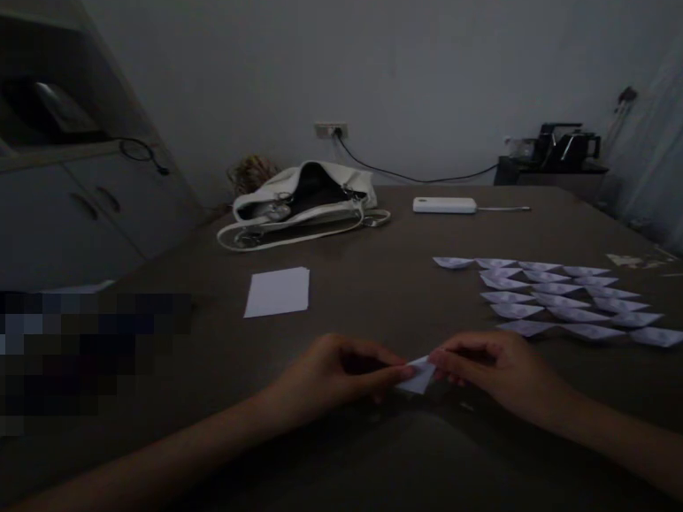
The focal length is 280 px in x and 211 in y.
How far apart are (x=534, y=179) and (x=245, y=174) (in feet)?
4.307

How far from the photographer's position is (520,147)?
1.104 meters

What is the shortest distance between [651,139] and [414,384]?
5.273ft

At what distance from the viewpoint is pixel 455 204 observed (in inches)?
24.11

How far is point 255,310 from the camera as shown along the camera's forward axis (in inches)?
15.71

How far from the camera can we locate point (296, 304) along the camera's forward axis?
0.397m

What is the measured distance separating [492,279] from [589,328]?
133 mm

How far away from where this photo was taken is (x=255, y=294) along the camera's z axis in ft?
1.402

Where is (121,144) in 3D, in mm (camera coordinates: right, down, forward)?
(-724, -512, 1139)

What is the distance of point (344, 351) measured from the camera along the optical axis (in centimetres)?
24.0

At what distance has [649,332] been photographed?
9.66 inches

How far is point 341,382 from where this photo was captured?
8.90 inches

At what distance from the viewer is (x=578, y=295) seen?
308mm

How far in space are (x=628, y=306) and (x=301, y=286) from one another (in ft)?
1.388

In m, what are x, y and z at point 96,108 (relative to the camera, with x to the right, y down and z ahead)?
(-0.773, -0.645, 1.098)

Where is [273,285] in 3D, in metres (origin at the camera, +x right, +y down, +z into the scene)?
(-0.091, 0.054, 0.441)

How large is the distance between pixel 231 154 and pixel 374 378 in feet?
5.889

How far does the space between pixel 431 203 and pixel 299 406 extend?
1.853ft
